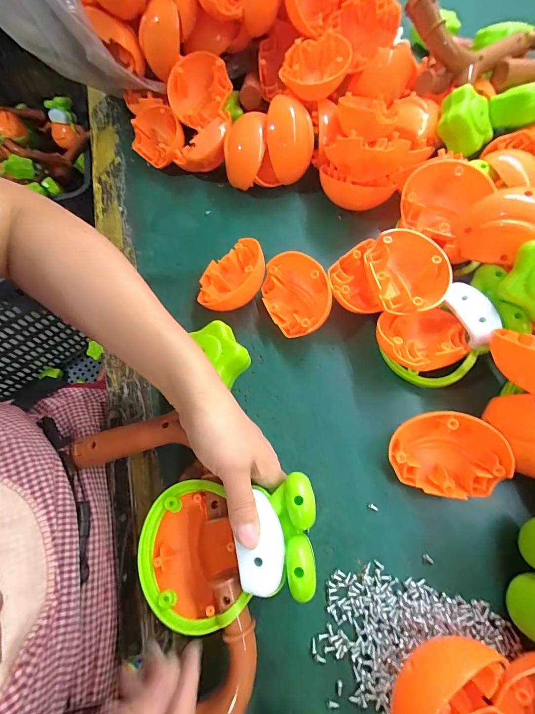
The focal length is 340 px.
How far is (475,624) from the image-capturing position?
0.259 meters

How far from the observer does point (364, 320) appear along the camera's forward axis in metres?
0.377

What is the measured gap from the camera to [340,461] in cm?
31.9

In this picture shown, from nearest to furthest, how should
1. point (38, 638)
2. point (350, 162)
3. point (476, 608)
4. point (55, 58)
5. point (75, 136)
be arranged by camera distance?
point (38, 638) < point (476, 608) < point (350, 162) < point (55, 58) < point (75, 136)

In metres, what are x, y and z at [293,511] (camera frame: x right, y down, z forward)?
(0.019, 0.112, 0.246)

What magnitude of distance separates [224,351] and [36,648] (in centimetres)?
22.5

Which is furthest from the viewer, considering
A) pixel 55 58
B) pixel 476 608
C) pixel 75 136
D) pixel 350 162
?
pixel 75 136

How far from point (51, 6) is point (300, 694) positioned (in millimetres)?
670

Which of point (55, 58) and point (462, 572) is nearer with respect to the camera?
point (462, 572)

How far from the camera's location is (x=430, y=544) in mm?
285

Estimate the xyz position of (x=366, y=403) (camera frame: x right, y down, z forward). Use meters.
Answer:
(0.102, 0.047, 0.347)

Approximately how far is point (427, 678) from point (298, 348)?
268mm

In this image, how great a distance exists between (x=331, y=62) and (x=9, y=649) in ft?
2.086

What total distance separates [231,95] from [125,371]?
1.336ft

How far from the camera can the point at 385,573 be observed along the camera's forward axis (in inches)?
10.94

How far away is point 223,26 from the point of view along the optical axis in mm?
448

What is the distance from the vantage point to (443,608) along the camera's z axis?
10.41 inches

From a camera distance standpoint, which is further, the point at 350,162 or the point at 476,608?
the point at 350,162

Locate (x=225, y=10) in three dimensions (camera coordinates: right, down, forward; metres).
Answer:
(-0.052, -0.428, 0.419)

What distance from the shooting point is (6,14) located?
36.5cm

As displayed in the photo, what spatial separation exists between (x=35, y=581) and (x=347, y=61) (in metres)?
0.578

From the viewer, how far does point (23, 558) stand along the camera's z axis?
0.717ft

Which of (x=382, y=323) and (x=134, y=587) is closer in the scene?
(x=134, y=587)
